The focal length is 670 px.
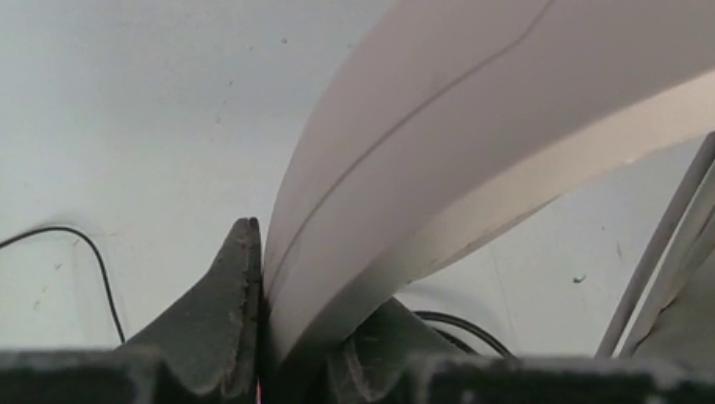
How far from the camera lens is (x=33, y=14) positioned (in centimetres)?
45.2

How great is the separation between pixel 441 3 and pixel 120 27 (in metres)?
0.434

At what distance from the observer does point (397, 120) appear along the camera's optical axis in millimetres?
84

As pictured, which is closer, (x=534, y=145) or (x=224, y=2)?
(x=534, y=145)

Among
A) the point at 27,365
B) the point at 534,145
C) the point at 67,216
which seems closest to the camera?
the point at 27,365

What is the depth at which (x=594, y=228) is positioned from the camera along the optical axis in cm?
56.0

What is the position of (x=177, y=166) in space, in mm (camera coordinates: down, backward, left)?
(-25, -460, 126)

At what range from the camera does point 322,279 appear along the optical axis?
0.274ft

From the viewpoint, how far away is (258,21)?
0.509 meters

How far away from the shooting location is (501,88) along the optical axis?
74 millimetres

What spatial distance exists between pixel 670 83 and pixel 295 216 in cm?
5.1

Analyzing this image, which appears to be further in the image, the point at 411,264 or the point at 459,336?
the point at 459,336

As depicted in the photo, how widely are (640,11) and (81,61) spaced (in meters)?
0.454

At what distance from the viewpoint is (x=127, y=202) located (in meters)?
0.443

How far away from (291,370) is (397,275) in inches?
0.82

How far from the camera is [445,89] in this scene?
0.263 feet

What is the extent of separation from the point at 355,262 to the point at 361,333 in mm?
12

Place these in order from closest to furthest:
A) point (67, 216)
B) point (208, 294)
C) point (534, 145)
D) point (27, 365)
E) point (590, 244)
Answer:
point (27, 365), point (534, 145), point (208, 294), point (67, 216), point (590, 244)

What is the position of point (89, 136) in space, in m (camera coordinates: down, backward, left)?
(-0.045, -0.445, 0.184)

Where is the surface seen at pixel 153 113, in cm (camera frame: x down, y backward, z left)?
(-6.3, -46.4, 14.5)

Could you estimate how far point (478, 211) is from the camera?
2.81 inches

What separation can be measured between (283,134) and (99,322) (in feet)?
0.597

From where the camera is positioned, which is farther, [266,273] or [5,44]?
[5,44]
